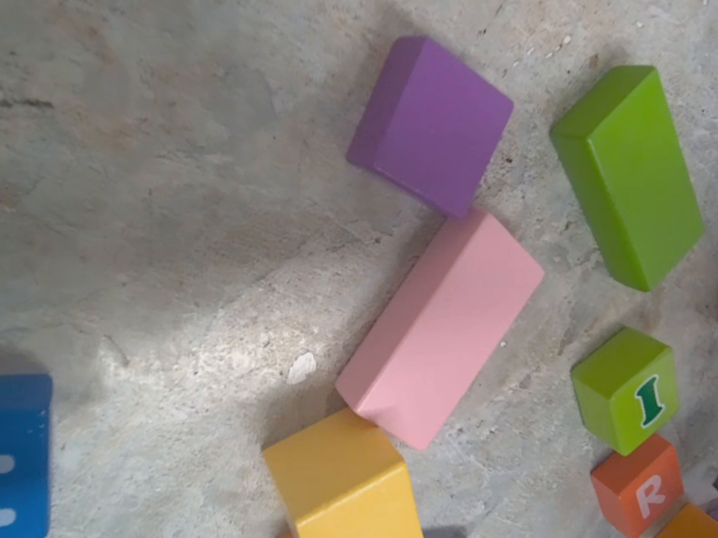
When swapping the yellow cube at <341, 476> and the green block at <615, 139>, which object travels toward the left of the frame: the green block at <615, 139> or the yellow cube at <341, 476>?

the green block

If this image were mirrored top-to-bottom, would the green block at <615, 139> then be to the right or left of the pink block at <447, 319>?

right

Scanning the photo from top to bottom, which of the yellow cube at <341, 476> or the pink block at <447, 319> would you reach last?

the yellow cube

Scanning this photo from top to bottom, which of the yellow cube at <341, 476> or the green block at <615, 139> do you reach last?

the yellow cube

